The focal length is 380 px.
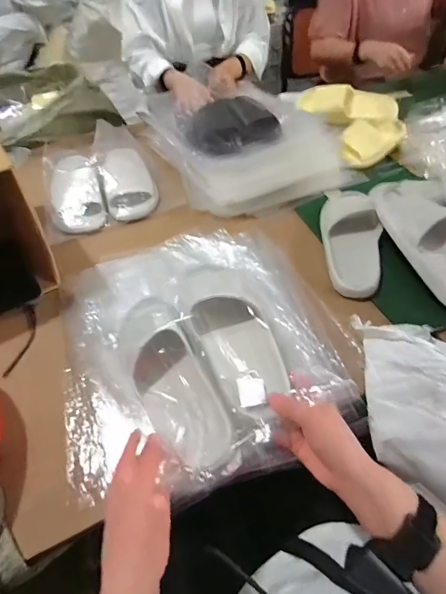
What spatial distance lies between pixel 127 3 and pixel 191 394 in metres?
1.171

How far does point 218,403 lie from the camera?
1.572ft

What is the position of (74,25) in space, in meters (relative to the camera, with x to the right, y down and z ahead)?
(-0.943, -1.724, 2.264)

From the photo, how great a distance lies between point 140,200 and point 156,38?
2.253 feet

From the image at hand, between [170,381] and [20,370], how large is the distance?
0.833 feet

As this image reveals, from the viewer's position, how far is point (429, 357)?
480 mm

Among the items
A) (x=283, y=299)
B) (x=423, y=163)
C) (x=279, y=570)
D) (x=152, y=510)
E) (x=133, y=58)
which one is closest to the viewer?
(x=152, y=510)

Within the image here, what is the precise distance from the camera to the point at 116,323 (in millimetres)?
627

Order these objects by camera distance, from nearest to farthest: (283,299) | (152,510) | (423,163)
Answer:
(152,510), (283,299), (423,163)

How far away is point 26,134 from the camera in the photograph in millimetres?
1033

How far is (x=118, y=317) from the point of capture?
0.631 m

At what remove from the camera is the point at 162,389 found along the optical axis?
498mm

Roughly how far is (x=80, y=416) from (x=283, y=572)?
33.0cm

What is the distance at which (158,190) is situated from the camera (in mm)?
885

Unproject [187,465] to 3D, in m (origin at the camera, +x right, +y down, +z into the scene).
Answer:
(-0.040, 0.187, 0.445)

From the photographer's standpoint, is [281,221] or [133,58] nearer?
[281,221]

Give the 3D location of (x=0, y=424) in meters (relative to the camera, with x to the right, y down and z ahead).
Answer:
(-0.298, 0.168, 0.526)

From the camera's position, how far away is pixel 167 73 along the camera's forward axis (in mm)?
1094

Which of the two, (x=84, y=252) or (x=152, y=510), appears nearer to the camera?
(x=152, y=510)

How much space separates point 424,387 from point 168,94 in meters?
1.057

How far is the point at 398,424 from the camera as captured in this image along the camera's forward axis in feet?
1.645

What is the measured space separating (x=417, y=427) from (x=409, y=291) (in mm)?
263

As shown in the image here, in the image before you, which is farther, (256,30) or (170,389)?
(256,30)
